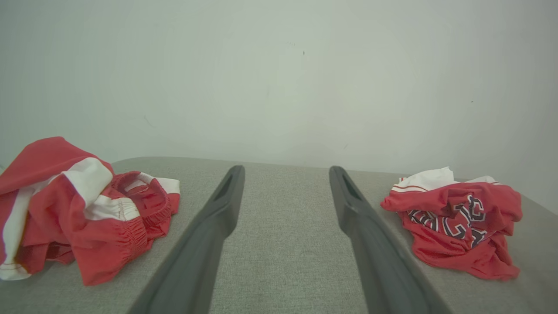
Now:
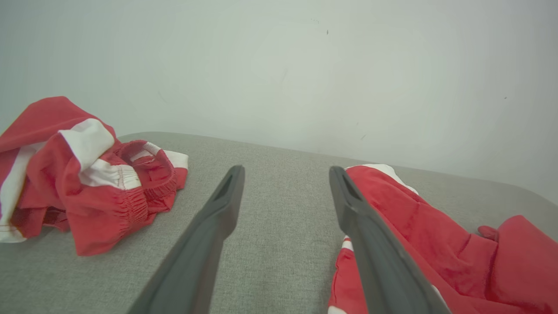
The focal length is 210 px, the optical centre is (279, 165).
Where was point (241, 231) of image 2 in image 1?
[235, 249]
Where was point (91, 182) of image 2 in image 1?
[94, 216]
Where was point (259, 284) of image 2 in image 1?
[254, 297]
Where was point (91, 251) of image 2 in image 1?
[96, 281]
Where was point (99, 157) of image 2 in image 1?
[101, 193]
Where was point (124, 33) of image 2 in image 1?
[108, 64]
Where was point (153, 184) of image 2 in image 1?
[149, 212]
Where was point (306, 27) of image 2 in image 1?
[283, 50]
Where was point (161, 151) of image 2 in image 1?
[154, 179]
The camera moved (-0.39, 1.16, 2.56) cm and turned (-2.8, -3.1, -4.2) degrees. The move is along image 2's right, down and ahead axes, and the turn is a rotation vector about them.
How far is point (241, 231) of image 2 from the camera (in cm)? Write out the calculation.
Match in image 1: (235, 249)
Lens distortion: small
With the camera's turn undone = (235, 249) rotated by (2.8, 3.1, 4.2) degrees = (242, 234)
Shift in y = 234 - 231 = 3 px, too small to triangulate
Depth by eye: about 23.5 cm
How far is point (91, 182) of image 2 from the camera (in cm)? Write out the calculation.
Match in image 1: (94, 216)
Lens distortion: too large to triangulate
Depth by eye: about 16.9 cm
